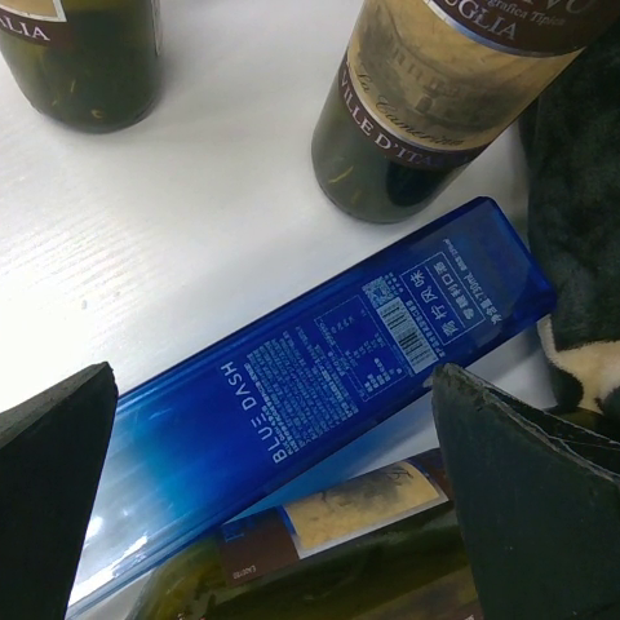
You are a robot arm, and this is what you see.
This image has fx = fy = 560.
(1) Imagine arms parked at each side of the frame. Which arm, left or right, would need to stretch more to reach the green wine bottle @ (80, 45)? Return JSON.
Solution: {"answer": "right"}
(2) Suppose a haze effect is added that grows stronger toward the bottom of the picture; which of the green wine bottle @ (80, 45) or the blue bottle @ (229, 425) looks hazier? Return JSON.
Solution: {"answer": "the blue bottle"}
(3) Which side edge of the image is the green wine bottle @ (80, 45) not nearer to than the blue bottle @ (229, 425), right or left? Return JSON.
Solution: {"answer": "right"}
